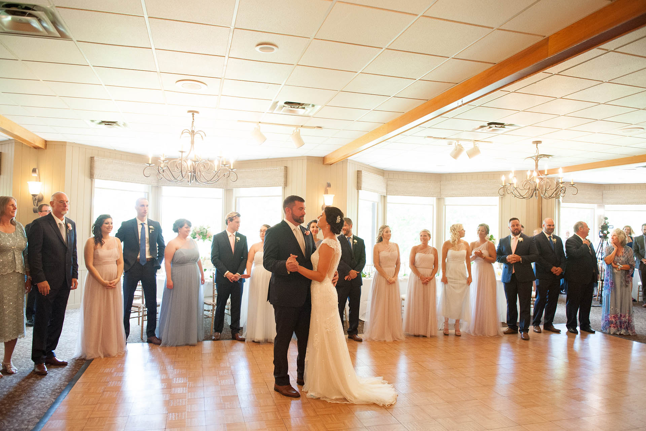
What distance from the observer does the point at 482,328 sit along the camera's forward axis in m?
6.26

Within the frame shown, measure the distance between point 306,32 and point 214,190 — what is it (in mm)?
7050

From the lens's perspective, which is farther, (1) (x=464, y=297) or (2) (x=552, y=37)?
(1) (x=464, y=297)

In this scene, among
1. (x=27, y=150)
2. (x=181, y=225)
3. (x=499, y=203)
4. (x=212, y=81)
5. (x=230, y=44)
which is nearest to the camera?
(x=230, y=44)

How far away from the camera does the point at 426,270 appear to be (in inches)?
243

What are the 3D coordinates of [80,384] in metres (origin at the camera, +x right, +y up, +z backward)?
(-2.14, -1.49, -3.88)

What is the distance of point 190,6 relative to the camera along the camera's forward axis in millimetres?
3068

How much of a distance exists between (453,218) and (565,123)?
5635 mm

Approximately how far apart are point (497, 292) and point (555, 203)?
18.4ft

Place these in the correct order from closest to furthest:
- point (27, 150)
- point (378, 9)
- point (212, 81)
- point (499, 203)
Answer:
point (378, 9) < point (212, 81) < point (27, 150) < point (499, 203)

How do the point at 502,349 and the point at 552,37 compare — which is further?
the point at 502,349

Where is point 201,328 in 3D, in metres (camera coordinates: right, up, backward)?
(-1.50, -1.40, -5.46)

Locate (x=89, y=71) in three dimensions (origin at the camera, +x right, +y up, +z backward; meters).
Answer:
(-2.34, 1.43, -4.40)

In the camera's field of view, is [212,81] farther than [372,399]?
Yes

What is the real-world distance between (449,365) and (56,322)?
163 inches

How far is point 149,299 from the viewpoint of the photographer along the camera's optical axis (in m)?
5.45

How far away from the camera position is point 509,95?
4820 millimetres

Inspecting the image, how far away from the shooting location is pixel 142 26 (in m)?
3.39

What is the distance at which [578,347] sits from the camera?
564 cm

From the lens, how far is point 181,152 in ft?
17.6

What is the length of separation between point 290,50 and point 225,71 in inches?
33.6

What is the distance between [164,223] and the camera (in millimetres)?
9664

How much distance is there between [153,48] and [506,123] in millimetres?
4633
